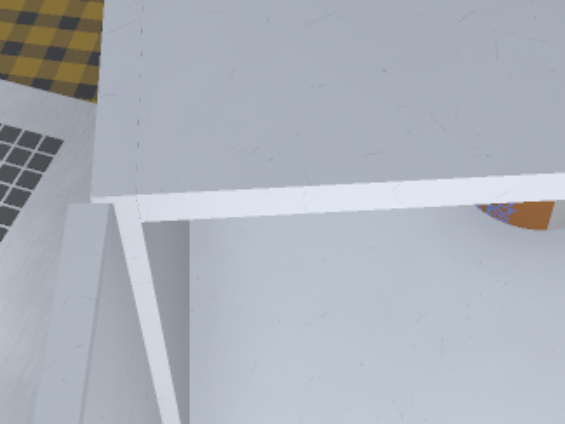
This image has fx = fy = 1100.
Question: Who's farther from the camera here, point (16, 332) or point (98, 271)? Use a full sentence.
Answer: In this photo, of point (16, 332) and point (98, 271), the more distant one is point (16, 332).

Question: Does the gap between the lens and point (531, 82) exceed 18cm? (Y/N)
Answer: Y.

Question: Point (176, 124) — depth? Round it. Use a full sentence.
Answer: In camera coordinates, point (176, 124) has a depth of 36cm.

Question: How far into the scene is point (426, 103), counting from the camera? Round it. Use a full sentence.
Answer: Seen from the camera, point (426, 103) lies at a depth of 37cm.

